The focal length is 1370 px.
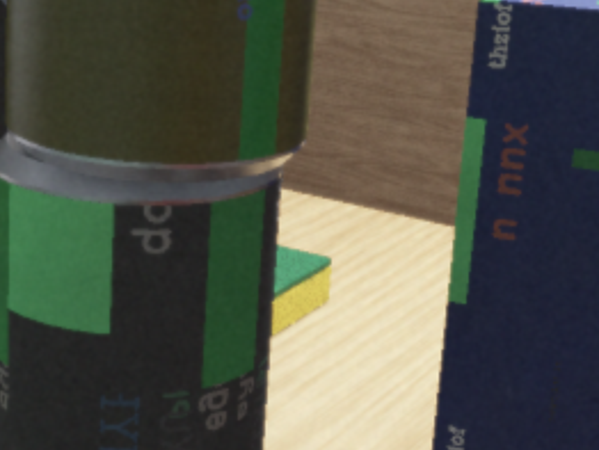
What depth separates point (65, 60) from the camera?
26.6cm

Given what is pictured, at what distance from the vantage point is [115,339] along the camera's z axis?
28.4 centimetres

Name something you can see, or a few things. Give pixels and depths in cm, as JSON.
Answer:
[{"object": "can", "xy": [124, 416], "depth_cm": 29.0}, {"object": "box", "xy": [545, 325], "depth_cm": 36.3}]

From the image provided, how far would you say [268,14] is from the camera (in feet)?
0.883

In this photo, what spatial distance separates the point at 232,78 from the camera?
0.268m

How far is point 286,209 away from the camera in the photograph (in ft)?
3.860

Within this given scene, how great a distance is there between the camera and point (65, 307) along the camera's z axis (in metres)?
0.284

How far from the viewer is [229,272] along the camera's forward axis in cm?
29.0

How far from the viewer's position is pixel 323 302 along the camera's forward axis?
96.1cm
